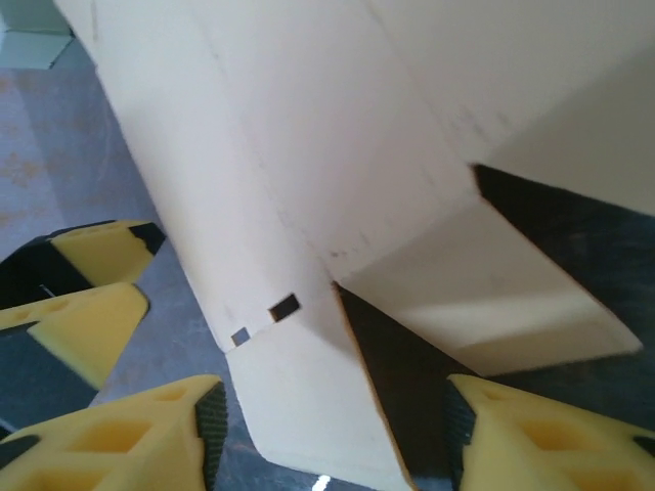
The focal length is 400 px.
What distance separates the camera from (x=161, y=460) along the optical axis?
0.06 meters

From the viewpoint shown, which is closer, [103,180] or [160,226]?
[160,226]

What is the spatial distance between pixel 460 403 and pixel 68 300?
6.04 inches

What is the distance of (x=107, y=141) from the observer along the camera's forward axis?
0.31 metres

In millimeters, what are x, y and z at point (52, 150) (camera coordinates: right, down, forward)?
(-375, -123, 532)

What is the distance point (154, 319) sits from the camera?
14.45 inches

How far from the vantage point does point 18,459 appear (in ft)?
0.19

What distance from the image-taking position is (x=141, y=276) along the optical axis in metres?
0.35

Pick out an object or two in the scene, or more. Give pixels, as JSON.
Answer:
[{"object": "paper box", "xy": [307, 153]}]

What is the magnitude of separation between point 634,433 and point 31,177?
85.5 centimetres

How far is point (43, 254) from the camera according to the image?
239mm

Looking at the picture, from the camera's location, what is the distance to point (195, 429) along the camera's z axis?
75mm

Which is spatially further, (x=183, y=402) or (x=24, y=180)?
(x=24, y=180)

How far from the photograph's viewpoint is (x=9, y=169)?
0.67m

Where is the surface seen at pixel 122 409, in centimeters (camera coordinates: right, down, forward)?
(-3.8, 3.0, 7.2)

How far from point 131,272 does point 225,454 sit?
16.1 centimetres

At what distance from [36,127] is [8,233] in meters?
0.21

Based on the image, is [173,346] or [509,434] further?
[173,346]
